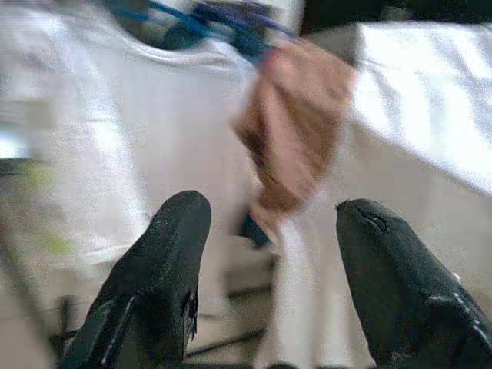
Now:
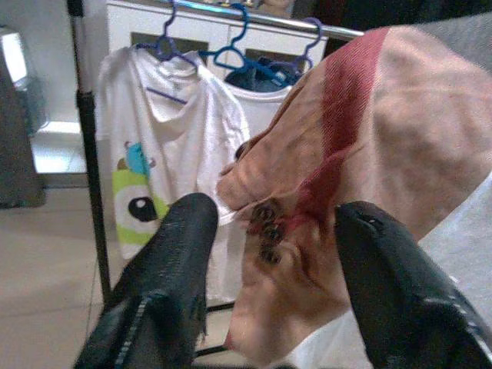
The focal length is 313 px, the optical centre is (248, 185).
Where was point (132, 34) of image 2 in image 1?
out of view
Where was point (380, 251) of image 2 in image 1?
on the gripper
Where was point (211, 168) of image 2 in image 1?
[94, 168]
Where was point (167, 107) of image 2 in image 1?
[25, 80]
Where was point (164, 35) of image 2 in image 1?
out of view
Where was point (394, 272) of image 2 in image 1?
on the gripper
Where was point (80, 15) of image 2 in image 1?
out of view
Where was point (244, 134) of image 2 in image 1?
[129, 118]
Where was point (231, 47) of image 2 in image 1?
out of view
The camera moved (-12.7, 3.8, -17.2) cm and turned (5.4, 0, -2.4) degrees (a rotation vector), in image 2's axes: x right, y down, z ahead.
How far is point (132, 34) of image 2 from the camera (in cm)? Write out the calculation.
Same point in image 1: out of view, so can't triangulate
Depth ≈ 89.9 cm
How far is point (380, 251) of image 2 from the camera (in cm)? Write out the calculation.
Same point in image 1: it moves with the camera, so can't triangulate
Depth ≈ 7.1 cm
